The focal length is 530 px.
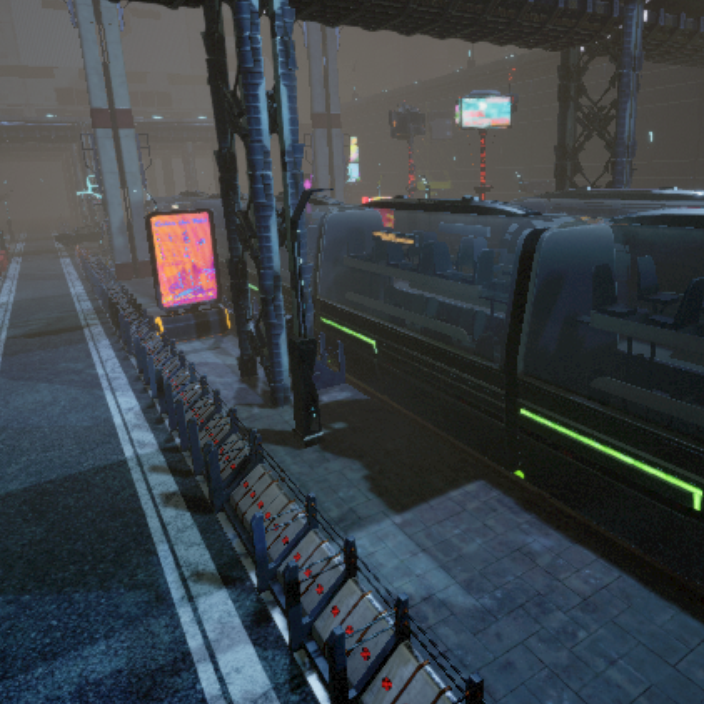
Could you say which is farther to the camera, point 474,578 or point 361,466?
point 361,466

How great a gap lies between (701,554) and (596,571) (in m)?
1.45

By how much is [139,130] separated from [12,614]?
5703 centimetres

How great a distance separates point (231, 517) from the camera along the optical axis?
9.74 metres

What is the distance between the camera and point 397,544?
9061 millimetres

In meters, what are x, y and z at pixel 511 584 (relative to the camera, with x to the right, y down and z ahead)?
(2.36, 3.37, 8.08)

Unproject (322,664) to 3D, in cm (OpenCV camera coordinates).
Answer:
(-34, 376, 686)

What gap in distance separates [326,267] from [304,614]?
1082cm

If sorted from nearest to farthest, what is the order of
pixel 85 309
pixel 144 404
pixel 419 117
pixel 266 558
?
pixel 266 558 < pixel 144 404 < pixel 85 309 < pixel 419 117

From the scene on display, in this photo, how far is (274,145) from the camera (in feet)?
253

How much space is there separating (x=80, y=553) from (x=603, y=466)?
869 centimetres

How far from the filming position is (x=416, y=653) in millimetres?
6239

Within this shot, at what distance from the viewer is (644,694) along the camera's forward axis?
6.38 meters

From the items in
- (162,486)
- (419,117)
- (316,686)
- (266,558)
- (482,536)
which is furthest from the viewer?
(419,117)

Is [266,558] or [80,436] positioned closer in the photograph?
[266,558]

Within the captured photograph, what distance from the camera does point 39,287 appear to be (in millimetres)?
32981

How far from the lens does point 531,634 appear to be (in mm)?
7250

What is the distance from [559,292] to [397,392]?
551cm

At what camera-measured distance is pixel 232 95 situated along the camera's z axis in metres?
12.8

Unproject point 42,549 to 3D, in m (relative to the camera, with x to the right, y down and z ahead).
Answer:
(-5.20, 3.28, 9.54)

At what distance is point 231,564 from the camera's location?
8878mm

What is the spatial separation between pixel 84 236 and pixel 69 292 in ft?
59.4

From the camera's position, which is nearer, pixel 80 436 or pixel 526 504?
pixel 526 504
